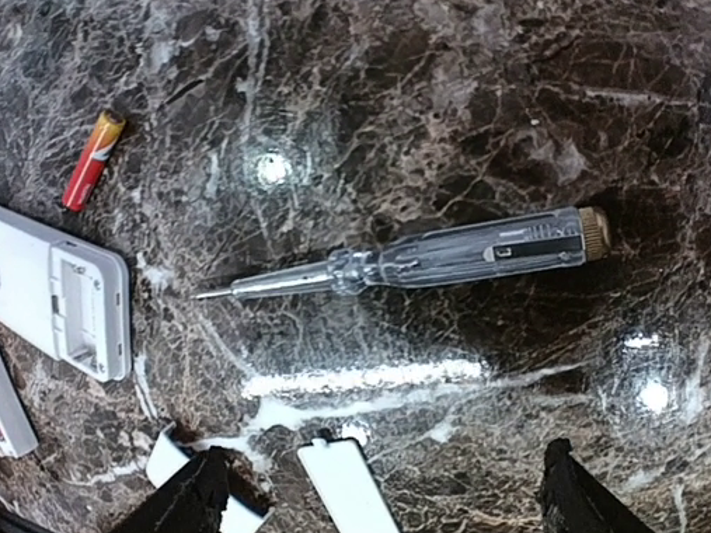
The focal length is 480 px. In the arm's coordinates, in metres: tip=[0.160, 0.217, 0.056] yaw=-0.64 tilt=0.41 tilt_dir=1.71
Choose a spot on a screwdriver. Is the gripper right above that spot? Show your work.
Screwdriver: at (558, 237)
Going straight down, the gripper lands at: (430, 388)
Error right in the picture ~ 0.033 m
Error up in the picture ~ 0.048 m
Picture right, in the arm's axes = (cos(yaw), sin(yaw)) = (cos(-0.64), sin(-0.64)) = (0.802, -0.597)
Picture up, in the arm's axes = (-sin(yaw), cos(yaw)) = (0.597, 0.802)
Move = error right * picture right + error up * picture up = 0.033 * (0.802, -0.597) + 0.048 * (0.597, 0.802) = (0.055, 0.019) m
New position = tip + move = (0.160, 0.217) + (0.055, 0.019) = (0.215, 0.236) m
Length of the move = sqrt(0.055**2 + 0.019**2) = 0.058 m
Lined up (within 0.02 m)? 0.058 >= 0.02, so no
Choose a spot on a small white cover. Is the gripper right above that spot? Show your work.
Small white cover: at (337, 469)
Going straight down, the gripper lands at: (430, 388)
Error right in the picture ~ -0.031 m
Error up in the picture ~ -0.037 m
Picture right, in the arm's axes = (cos(yaw), sin(yaw)) = (cos(-0.64), sin(-0.64)) = (0.802, -0.597)
Picture up, in the arm's axes = (-sin(yaw), cos(yaw)) = (0.597, 0.802)
Move = error right * picture right + error up * picture up = -0.031 * (0.802, -0.597) + (-0.037) * (0.597, 0.802) = (-0.047, -0.011) m
New position = tip + move = (0.160, 0.217) + (-0.047, -0.011) = (0.113, 0.206) m
Length of the move = sqrt((-0.047)**2 + (-0.011)**2) = 0.048 m
Lined up (within 0.02 m)? 0.048 >= 0.02, so no
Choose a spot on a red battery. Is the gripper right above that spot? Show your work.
Red battery: at (110, 124)
Going straight down, the gripper lands at: (430, 388)
Error right in the picture ~ -0.113 m
Error up in the picture ~ 0.083 m
Picture right, in the arm's axes = (cos(yaw), sin(yaw)) = (cos(-0.64), sin(-0.64)) = (0.802, -0.597)
Picture up, in the arm's axes = (-sin(yaw), cos(yaw)) = (0.597, 0.802)
Move = error right * picture right + error up * picture up = -0.113 * (0.802, -0.597) + 0.083 * (0.597, 0.802) = (-0.041, 0.134) m
New position = tip + move = (0.160, 0.217) + (-0.041, 0.134) = (0.119, 0.351) m
Length of the move = sqrt((-0.041)**2 + 0.134**2) = 0.140 m
Lined up (within 0.02 m)? 0.140 >= 0.02, so no
